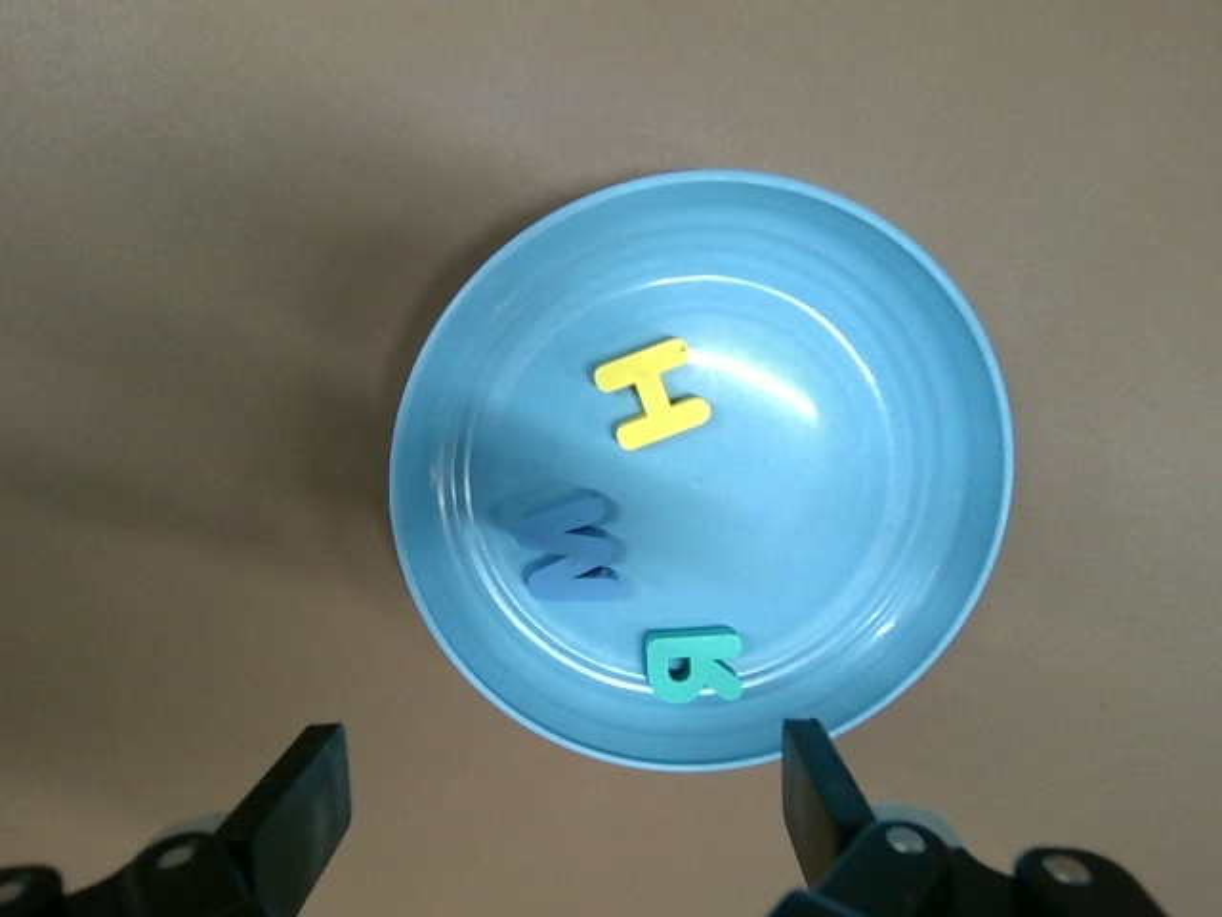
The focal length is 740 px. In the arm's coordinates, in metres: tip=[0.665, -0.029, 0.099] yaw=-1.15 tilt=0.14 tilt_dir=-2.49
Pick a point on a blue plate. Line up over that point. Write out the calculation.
Blue plate: at (711, 572)
Going straight down, the gripper lands at: (572, 566)
Gap right in the picture ≈ 0.049 m
Gap up in the picture ≈ -0.004 m
Picture right, in the arm's axes = (cos(yaw), sin(yaw)) = (cos(-1.15), sin(-1.15)) = (0.408, -0.913)
Picture up, in the arm's axes = (-sin(yaw), cos(yaw)) = (0.913, 0.408)
Move = gap right × picture right + gap up × picture up = 0.049 × (0.408, -0.913) + (-0.004) × (0.913, 0.408) = (0.016, -0.046) m
New position = tip + move = (0.665, -0.029) + (0.016, -0.046) = (0.681, -0.075) m
Distance to move = √(0.016² + (-0.046)²) = 0.049 m
Already lined up (within 0.02 m)? 0.049 ≥ 0.02, so no
